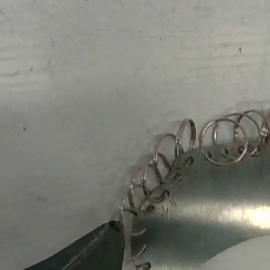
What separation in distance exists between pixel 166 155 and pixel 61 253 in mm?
95

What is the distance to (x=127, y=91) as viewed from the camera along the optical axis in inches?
7.66

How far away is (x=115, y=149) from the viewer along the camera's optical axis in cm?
19.4

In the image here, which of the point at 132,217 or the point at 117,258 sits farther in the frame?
the point at 132,217

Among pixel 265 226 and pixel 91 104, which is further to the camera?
pixel 265 226

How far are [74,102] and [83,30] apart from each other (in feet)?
0.095

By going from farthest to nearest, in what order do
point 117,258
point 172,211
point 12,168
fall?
1. point 172,211
2. point 12,168
3. point 117,258

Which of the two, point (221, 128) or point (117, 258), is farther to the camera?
point (221, 128)

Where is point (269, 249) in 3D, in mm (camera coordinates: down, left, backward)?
(62, -73, -225)

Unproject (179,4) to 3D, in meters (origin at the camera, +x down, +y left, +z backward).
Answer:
(-0.058, -0.021, -0.201)

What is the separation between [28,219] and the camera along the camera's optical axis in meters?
0.183

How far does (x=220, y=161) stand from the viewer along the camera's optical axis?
20.8 cm

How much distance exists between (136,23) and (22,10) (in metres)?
0.045

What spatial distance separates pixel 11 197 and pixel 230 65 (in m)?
0.115

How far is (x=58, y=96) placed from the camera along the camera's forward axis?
18.5cm

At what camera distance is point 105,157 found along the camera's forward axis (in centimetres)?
19.3

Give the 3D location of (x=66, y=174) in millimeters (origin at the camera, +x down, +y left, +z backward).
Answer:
(17, 28, -187)

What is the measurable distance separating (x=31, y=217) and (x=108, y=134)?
46 millimetres

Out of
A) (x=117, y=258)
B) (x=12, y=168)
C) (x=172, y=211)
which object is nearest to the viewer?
(x=117, y=258)

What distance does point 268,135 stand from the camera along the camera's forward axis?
0.219 metres

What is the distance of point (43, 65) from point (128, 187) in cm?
6.1

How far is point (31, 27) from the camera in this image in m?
0.181

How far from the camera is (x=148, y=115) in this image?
0.198 meters
